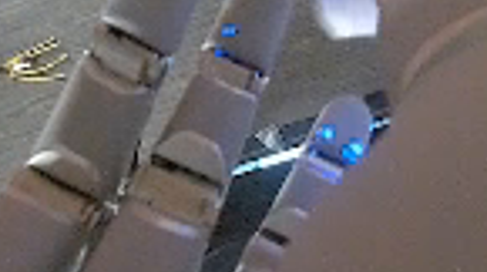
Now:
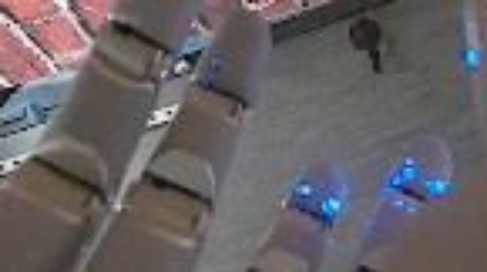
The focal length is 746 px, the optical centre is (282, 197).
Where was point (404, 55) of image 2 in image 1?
out of view
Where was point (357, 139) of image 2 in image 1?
out of view
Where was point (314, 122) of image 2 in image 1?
out of view
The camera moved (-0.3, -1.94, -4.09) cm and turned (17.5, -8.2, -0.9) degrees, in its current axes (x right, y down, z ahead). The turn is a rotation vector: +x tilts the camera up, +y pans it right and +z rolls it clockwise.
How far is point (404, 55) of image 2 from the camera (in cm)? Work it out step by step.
In image 1: out of view, so can't triangulate
Depth by eye ≈ 204.0 cm
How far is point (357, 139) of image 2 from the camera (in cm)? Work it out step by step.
In image 1: out of view, so can't triangulate
Depth by eye ≈ 199.2 cm
